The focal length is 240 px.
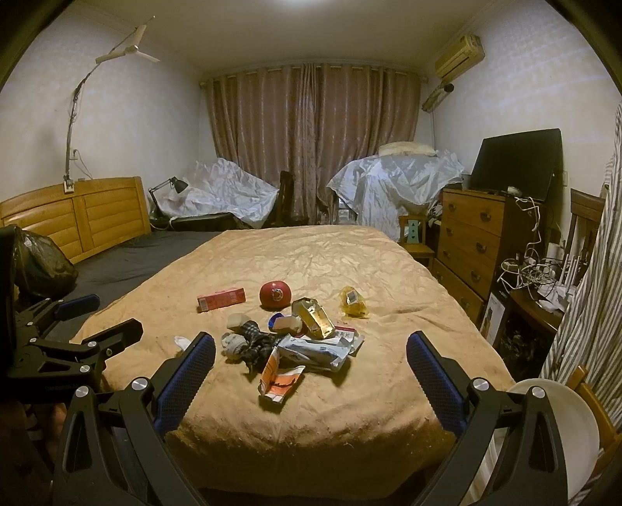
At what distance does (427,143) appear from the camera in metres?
2.37

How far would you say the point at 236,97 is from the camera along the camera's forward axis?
7.443 feet

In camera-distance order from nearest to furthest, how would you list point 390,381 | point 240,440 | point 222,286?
point 240,440 < point 390,381 < point 222,286

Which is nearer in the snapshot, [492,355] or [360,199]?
[492,355]

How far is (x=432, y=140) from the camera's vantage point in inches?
92.17

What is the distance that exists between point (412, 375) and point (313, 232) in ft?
3.84

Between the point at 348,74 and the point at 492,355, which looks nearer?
the point at 492,355

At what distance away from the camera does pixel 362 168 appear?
7.232 ft

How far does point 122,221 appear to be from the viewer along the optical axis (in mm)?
1381

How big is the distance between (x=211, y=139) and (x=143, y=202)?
53.30 inches

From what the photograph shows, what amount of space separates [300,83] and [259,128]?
73.3 cm

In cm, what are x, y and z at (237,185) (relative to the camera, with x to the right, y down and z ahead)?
(-77.3, -81.7, 229.3)

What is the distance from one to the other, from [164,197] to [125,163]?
0.55m

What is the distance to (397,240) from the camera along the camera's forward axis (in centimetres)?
207.7

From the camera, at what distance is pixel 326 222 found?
2637 millimetres

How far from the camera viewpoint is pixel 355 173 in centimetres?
224.5

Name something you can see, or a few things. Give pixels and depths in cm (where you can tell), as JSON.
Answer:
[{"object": "black bag", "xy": [39, 261]}, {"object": "wooden dresser", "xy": [472, 238], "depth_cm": 123.1}, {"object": "gold foil pack", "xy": [313, 317], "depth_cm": 46.1}, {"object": "red ball", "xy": [275, 295], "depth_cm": 56.5}, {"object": "red box", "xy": [222, 299], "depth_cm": 59.0}, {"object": "white bucket", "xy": [560, 420]}]

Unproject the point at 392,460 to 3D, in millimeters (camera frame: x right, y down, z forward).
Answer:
(121, 297, 254)
